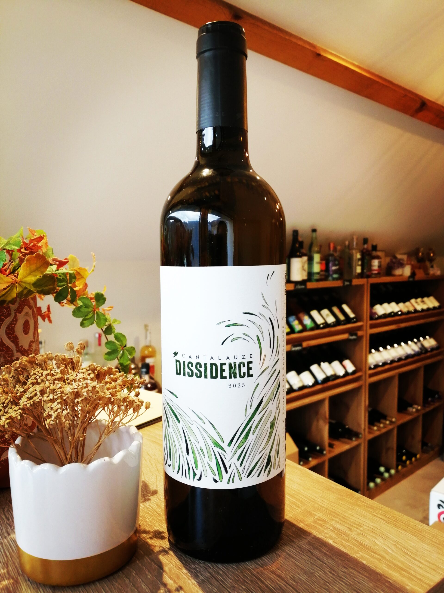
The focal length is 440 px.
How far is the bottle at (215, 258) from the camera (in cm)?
27.1
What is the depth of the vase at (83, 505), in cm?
25.8
